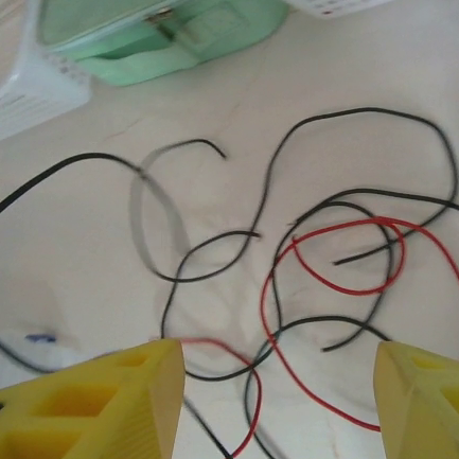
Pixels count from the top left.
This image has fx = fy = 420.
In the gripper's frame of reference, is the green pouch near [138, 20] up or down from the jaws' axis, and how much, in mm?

Move the gripper 60 mm up.

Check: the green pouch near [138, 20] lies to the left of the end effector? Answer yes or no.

Yes

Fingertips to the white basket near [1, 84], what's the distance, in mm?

Roughly 437 mm.

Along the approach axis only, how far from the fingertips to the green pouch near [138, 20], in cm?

Close to 31.1 cm.

